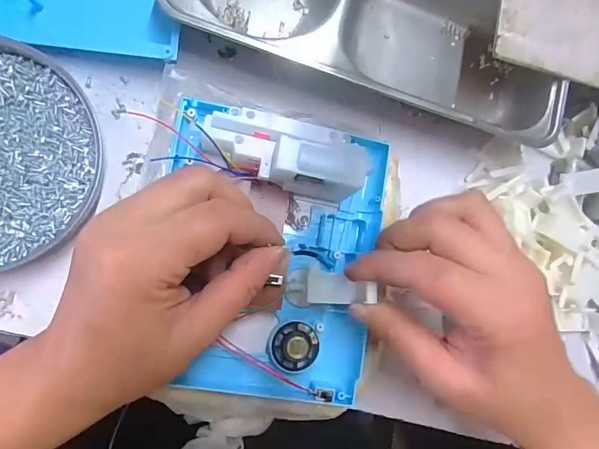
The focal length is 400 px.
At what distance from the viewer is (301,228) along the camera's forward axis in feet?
0.83

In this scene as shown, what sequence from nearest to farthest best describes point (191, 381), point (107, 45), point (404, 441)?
point (191, 381), point (107, 45), point (404, 441)

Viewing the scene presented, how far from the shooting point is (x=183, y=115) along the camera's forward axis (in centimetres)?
23.3

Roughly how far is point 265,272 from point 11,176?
0.17 m

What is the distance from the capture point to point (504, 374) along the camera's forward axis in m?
0.18

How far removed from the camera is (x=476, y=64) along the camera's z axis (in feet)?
1.04

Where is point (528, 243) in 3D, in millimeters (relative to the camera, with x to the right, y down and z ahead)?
(168, 14, 299)

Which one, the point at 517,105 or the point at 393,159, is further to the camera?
the point at 517,105

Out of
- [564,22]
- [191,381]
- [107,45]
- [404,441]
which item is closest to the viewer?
[191,381]

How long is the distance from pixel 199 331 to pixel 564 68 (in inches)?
11.81

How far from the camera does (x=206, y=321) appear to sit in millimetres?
181

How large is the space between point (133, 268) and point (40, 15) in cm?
20.2

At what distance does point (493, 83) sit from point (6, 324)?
15.10 inches

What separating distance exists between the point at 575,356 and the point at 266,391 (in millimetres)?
263

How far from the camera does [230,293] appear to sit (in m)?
0.19

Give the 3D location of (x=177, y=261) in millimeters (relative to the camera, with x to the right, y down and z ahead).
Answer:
(-49, 15, 162)

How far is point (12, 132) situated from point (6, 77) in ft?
0.11

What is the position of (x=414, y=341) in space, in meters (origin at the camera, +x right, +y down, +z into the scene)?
(0.057, 0.058, 0.201)

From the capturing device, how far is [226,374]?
0.23m

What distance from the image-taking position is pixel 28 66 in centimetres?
24.3

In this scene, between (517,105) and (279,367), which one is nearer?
(279,367)

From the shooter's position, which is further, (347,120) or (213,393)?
(347,120)

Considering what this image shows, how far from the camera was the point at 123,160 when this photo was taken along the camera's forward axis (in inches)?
10.44
